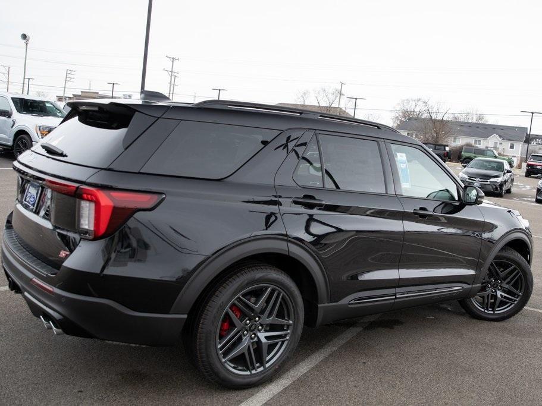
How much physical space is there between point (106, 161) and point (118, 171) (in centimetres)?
11

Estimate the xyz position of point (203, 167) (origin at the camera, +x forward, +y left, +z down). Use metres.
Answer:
(3.06, 0.39, -0.21)

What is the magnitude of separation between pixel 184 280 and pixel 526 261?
12.1 ft

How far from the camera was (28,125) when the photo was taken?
14.9 metres

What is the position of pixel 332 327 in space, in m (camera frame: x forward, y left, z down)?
(4.48, -0.52, 1.06)

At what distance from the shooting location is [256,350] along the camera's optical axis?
10.9 ft

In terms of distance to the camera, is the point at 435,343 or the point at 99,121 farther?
the point at 435,343

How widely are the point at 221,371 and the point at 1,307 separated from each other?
217cm

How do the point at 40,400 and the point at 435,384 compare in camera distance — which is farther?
the point at 435,384

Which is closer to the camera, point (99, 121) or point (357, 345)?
point (99, 121)

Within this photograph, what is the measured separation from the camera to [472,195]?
4414 millimetres

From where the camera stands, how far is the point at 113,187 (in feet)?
9.16

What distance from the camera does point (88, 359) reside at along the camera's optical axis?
11.5 feet

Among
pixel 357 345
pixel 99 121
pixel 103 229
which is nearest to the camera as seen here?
pixel 103 229

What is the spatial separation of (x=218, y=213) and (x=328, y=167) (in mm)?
965

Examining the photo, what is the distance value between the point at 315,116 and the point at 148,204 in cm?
139

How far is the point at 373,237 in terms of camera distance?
147 inches

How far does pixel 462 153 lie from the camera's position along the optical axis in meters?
48.9

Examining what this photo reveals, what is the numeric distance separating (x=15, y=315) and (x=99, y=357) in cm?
99

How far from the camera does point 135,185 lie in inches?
111

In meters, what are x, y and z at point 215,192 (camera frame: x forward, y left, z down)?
(3.01, 0.32, -0.06)

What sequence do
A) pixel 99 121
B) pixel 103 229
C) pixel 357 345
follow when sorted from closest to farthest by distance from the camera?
1. pixel 103 229
2. pixel 99 121
3. pixel 357 345

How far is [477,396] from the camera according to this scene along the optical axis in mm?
3395
